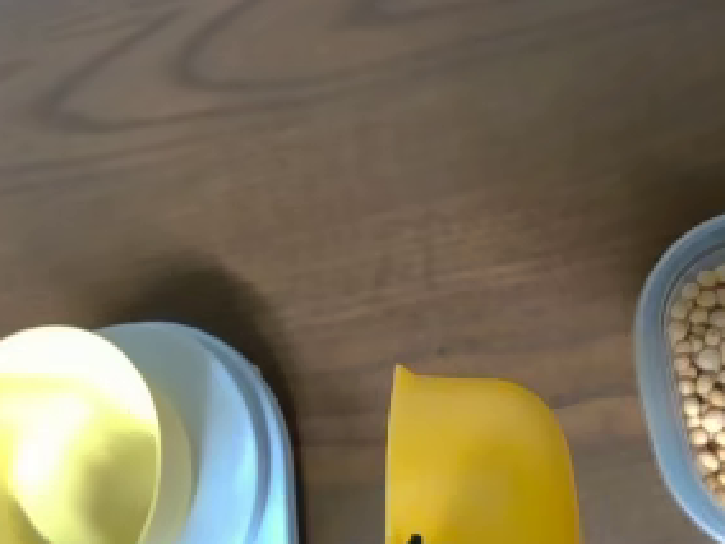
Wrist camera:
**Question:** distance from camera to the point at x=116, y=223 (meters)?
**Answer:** Maybe 0.454 meters.

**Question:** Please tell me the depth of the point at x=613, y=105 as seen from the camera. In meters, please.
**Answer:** 0.385 meters.

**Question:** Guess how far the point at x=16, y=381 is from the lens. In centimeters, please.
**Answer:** It's roughly 35.0 centimeters from the lens.

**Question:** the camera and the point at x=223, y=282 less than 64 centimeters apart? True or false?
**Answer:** True.

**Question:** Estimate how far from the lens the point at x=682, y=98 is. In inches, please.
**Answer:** Depth: 14.8 inches.

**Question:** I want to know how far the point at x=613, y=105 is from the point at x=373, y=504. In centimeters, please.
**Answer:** Straight line: 21.0 centimeters.

